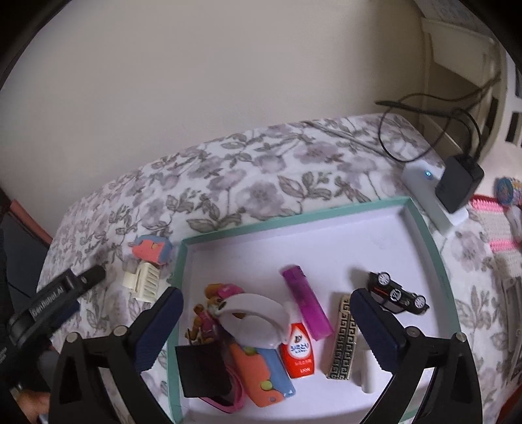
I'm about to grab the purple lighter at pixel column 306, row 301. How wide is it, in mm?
About 20 millimeters across.
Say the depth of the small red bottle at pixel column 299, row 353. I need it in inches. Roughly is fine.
6 inches, roughly.
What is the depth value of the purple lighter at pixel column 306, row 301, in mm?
Around 183 millimeters.
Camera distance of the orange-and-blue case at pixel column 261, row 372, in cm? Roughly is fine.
That's 14 centimeters.
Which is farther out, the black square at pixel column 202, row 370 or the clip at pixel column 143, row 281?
The clip is further away.
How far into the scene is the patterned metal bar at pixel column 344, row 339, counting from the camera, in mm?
Close to 149 millimeters.
